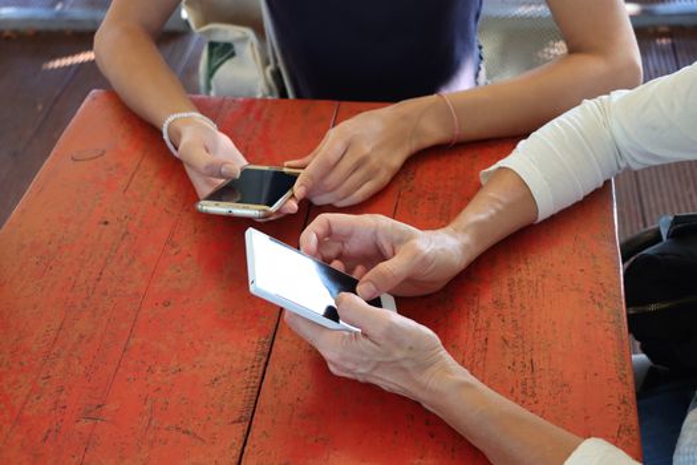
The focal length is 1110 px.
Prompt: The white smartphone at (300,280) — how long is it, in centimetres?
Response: 14.1 centimetres.

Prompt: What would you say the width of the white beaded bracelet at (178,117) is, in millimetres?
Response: 51 millimetres.

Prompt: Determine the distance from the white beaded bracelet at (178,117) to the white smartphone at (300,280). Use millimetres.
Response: 326 millimetres.

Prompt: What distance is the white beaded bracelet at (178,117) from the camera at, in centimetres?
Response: 122.5 centimetres.

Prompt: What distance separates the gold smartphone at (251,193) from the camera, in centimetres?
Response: 111.3 centimetres.

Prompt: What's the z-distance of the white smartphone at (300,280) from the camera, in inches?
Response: 38.9 inches.

